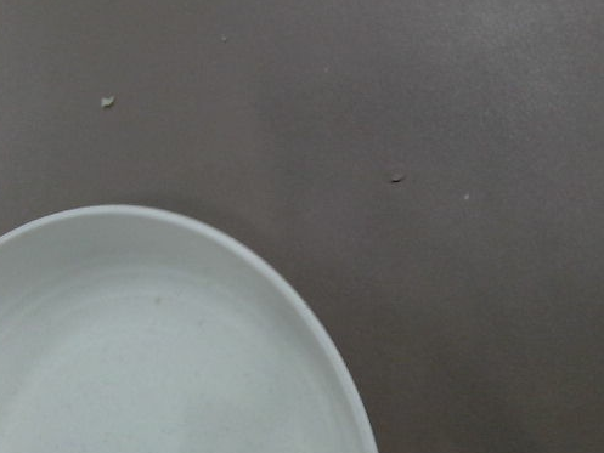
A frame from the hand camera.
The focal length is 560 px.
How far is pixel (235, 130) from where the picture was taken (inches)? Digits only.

8.8

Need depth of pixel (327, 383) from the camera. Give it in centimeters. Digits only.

18.2

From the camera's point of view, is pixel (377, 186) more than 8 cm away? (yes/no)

yes

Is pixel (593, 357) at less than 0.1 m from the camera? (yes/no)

no

